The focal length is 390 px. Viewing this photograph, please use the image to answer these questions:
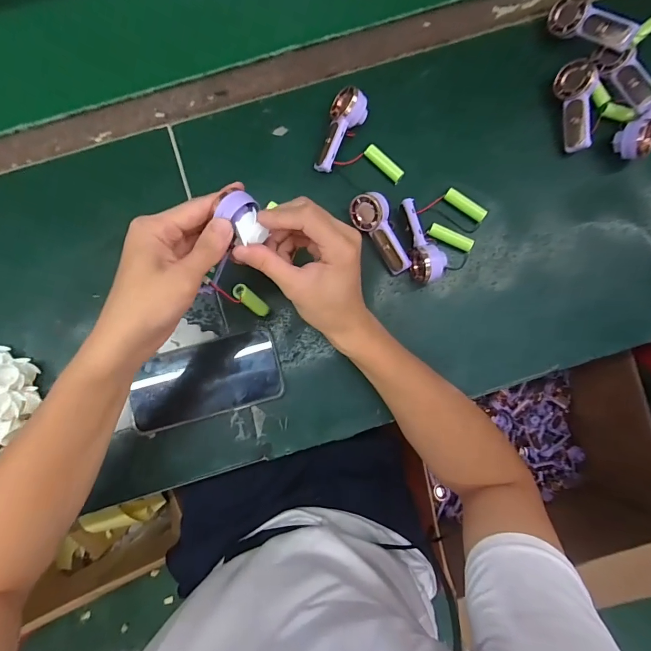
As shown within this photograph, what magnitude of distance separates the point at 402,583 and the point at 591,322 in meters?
0.358

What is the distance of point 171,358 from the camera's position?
0.428 meters

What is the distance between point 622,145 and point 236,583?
23.95 inches

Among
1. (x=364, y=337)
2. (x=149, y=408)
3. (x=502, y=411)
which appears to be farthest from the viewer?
(x=502, y=411)

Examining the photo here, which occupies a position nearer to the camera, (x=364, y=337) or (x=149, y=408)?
(x=364, y=337)

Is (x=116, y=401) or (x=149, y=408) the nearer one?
(x=116, y=401)

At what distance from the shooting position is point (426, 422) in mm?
374

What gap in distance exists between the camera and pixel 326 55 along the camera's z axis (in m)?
0.466

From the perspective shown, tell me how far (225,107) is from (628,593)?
125.6cm

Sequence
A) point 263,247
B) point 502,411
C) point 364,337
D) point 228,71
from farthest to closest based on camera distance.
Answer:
point 502,411 → point 228,71 → point 364,337 → point 263,247

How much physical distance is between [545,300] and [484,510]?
24.3 cm

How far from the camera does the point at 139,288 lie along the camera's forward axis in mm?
273

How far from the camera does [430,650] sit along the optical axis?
25.6 cm

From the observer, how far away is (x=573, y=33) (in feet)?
1.414

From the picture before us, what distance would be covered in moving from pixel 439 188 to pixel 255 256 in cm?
25.3

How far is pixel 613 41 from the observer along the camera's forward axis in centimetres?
41.4

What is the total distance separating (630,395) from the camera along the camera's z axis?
0.775 metres

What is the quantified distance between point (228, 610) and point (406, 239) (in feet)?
1.299

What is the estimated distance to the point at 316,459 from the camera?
1.742 ft

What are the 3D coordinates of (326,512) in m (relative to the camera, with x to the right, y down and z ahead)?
(0.001, 0.248, 0.519)

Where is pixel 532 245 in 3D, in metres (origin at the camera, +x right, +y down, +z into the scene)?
(0.235, -0.090, 0.448)

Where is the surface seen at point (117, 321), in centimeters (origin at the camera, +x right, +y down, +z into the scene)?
(-14.4, -0.3, 27.2)

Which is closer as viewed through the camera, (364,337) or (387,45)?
(364,337)
